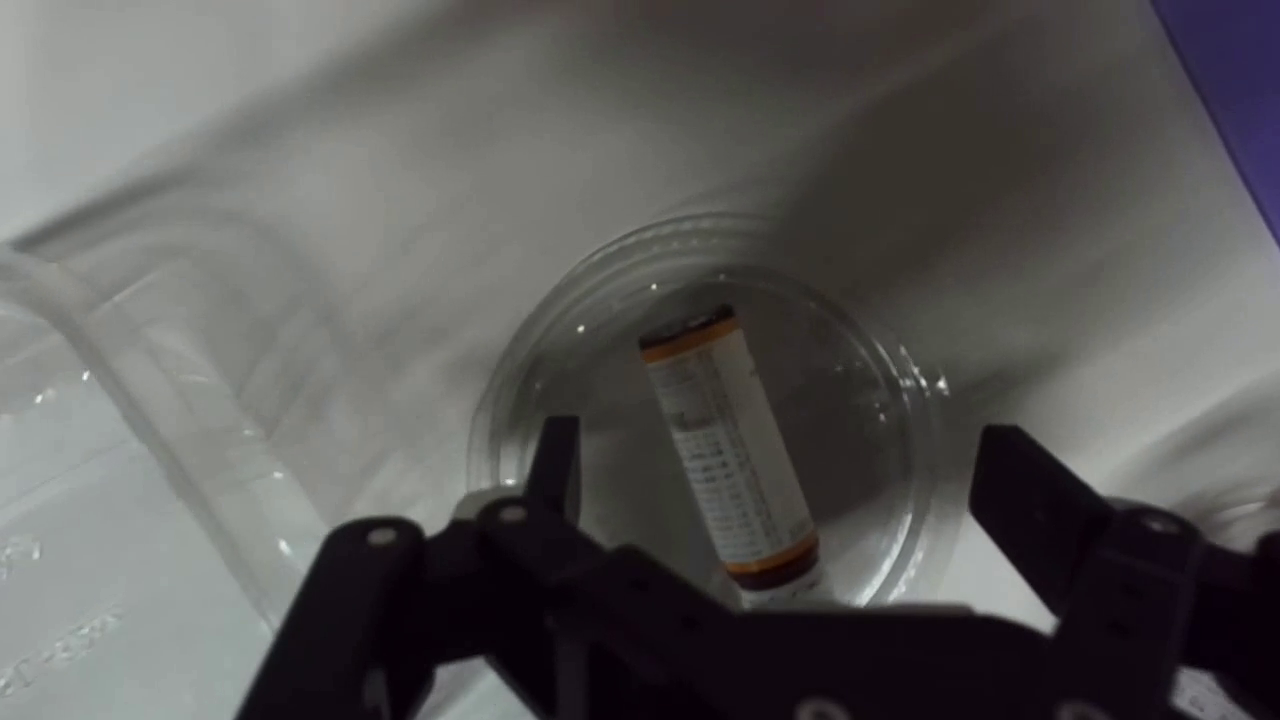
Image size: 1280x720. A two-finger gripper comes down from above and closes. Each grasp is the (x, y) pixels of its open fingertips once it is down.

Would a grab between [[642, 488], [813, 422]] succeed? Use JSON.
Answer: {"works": true}

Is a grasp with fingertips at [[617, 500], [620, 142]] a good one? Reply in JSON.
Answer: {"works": false, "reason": "slips"}

